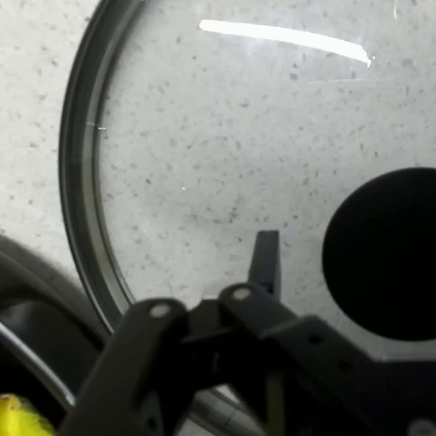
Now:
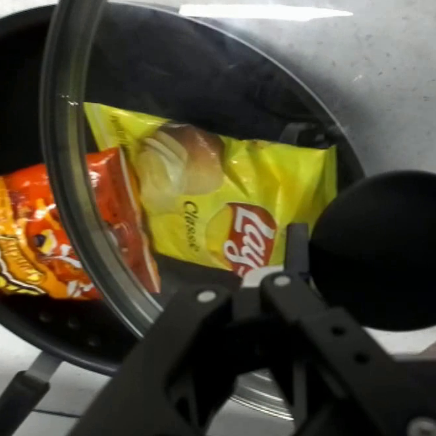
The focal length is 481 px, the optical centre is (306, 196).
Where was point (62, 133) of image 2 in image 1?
moved
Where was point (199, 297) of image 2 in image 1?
on the gripper
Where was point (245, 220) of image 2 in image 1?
out of view
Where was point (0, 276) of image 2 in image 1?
out of view
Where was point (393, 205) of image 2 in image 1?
moved
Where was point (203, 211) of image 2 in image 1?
out of view
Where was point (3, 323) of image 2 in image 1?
out of view
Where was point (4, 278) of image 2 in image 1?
out of view
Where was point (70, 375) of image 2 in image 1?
out of view
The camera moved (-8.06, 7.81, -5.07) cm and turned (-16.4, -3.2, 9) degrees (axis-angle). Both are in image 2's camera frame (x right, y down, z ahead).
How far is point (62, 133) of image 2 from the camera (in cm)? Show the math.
Same point in image 1: it moved, so can't triangulate
Depth ~ 19.7 cm
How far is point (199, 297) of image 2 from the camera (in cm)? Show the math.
Same point in image 1: it moves with the camera, so can't triangulate
Depth ~ 11.4 cm
